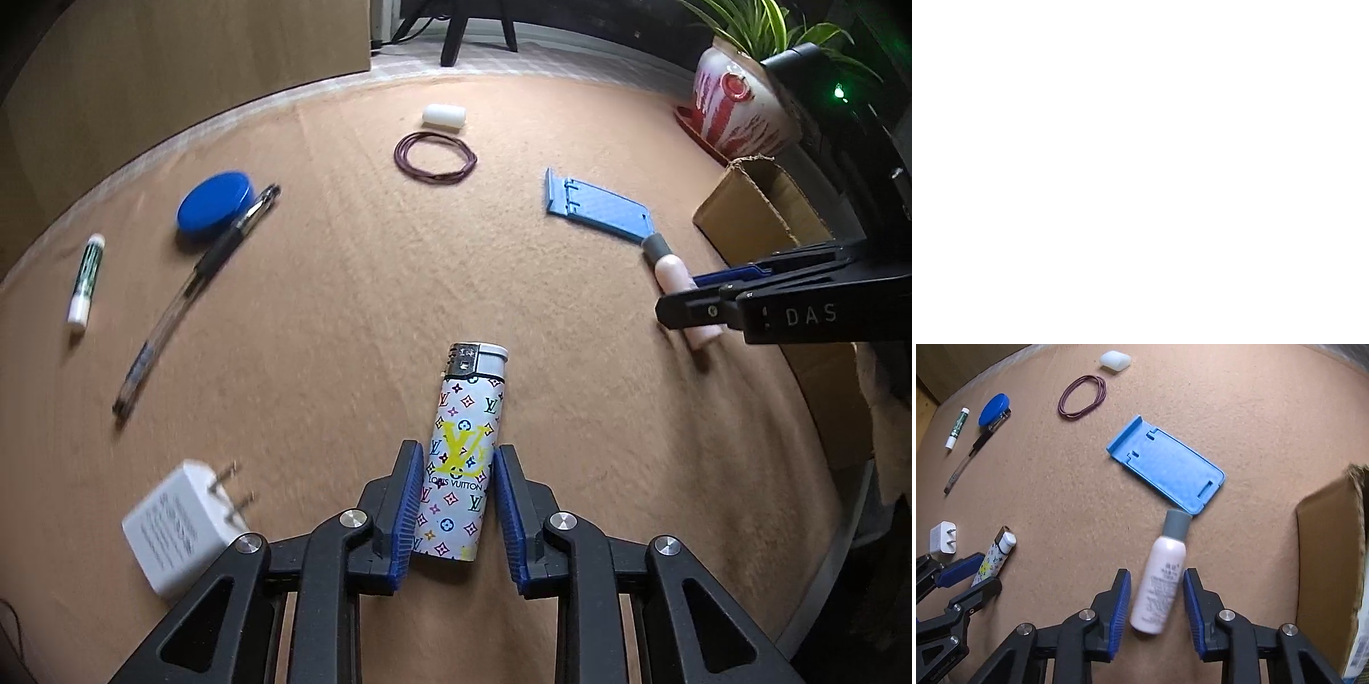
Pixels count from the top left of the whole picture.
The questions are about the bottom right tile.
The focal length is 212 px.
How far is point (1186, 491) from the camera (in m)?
0.13
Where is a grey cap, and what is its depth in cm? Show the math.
Location: (1177, 526)
Edge pixels: (1172, 538), (1180, 510)
Span in the image = √((1180 - 1172)² + (538 - 510)²) = 29 px
Actual span ≈ 1.6 cm
Distance = focal length × actual span / span in the image = 212 × 1.6 / 29 = 11.7 cm
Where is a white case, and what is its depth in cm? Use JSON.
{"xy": [1115, 361], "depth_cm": 15.4}
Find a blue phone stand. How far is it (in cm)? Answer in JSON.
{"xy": [1166, 466], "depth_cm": 13.4}
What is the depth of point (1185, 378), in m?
0.15
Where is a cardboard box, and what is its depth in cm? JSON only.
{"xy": [1327, 557], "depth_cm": 8.1}
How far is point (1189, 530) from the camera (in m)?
0.13
